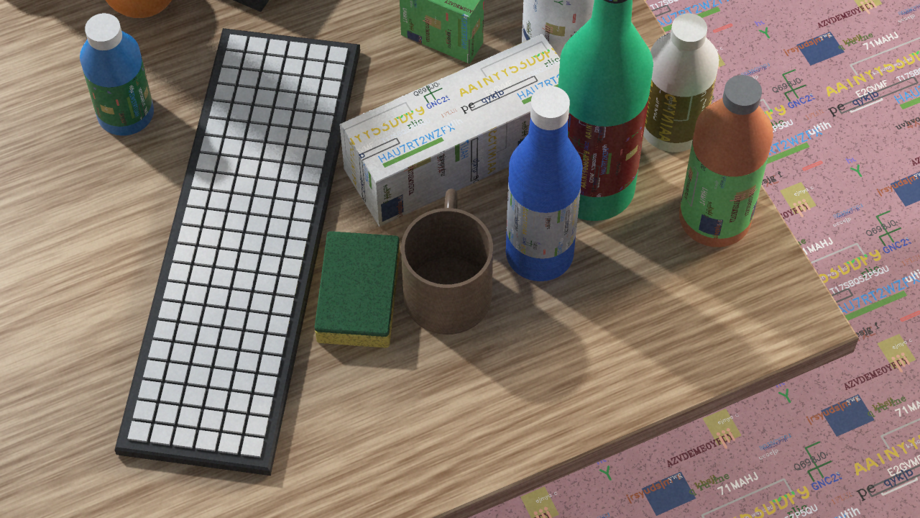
- sensor-to-point (420, 94) distance: 1.67 metres
- measured depth of point (771, 161): 2.65 metres
- depth at the sponge seen at (357, 289): 1.63 metres
- depth reading for the bottle seen at (543, 191): 1.54 metres
- point (348, 152) depth value: 1.68 metres
- closest to lens, point (719, 18) or point (500, 106): point (500, 106)
